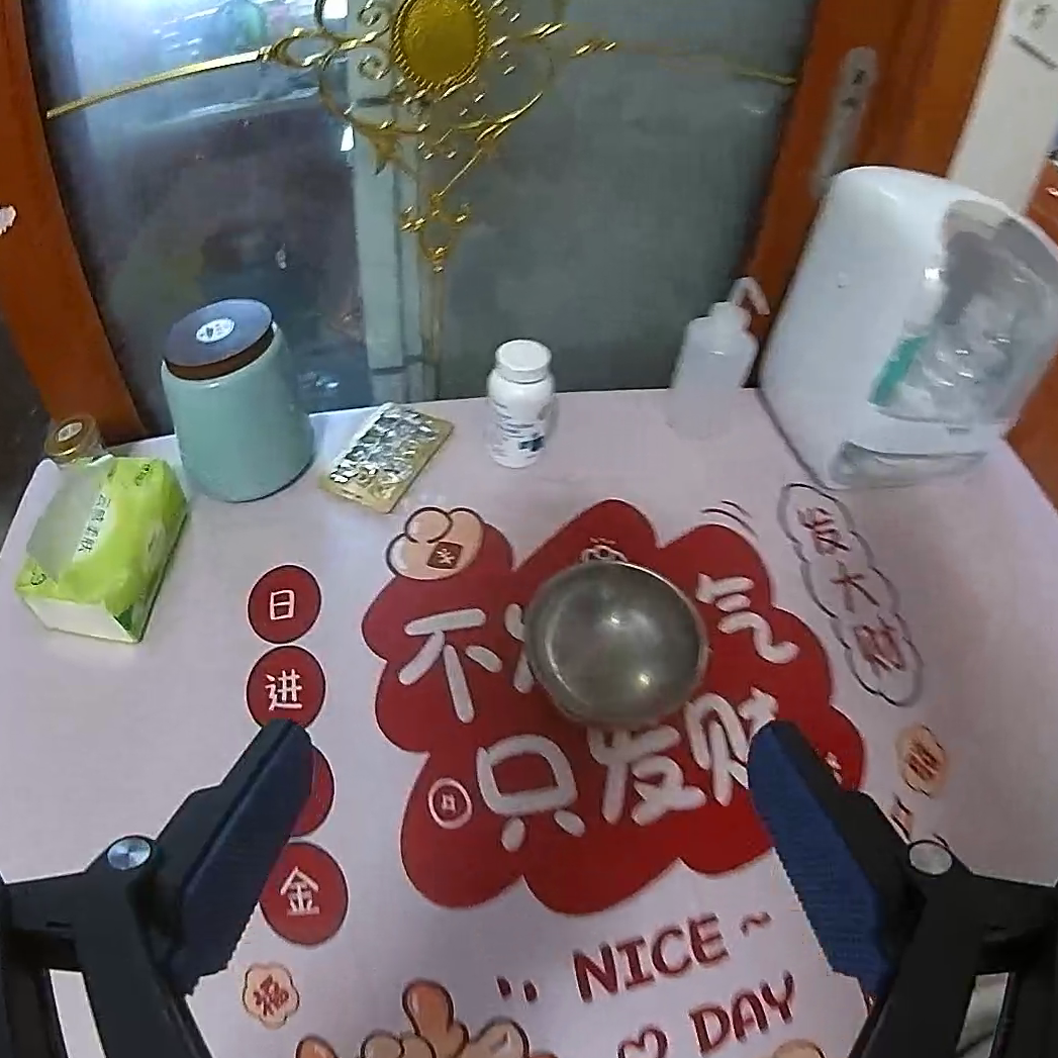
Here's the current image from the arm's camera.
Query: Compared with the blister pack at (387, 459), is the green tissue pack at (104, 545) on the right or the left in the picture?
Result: left
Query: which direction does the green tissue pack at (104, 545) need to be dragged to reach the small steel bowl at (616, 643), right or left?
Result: right
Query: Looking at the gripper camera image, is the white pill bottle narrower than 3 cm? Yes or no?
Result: no
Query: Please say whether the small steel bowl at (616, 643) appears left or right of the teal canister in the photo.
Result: right
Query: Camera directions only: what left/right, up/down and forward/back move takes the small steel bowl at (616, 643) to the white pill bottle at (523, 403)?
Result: left 5.9 cm; up 17.1 cm; forward 7.0 cm
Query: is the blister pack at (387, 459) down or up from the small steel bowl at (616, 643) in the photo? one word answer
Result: up
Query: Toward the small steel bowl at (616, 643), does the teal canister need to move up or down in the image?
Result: down
